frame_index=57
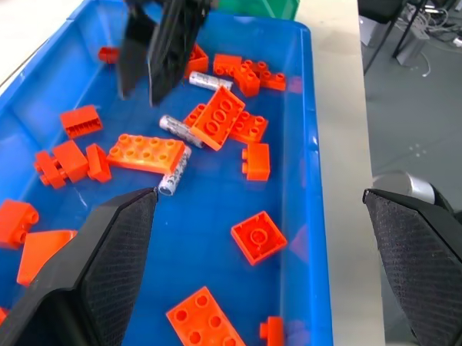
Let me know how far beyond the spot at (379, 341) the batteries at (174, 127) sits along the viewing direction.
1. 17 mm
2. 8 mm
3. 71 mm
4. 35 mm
3
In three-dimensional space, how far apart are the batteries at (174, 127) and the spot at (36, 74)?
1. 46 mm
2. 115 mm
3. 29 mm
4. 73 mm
2
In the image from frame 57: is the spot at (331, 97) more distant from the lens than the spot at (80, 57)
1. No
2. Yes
2
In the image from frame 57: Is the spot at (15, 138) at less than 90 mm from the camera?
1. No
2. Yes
1
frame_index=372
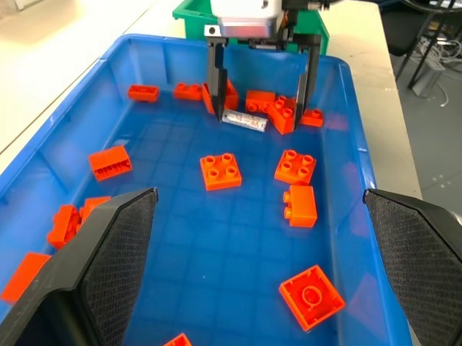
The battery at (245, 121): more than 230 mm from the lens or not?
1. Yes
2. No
1
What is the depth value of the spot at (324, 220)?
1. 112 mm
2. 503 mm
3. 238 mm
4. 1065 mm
3
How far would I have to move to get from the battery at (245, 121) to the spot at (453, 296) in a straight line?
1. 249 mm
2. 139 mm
1
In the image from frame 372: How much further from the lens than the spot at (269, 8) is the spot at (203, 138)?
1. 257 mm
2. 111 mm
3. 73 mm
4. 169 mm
2
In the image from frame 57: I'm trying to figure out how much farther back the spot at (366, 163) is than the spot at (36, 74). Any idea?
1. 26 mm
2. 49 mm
2
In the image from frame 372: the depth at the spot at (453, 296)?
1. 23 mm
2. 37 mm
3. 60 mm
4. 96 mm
3
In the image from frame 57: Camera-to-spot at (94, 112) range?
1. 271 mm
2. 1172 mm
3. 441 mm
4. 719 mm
1
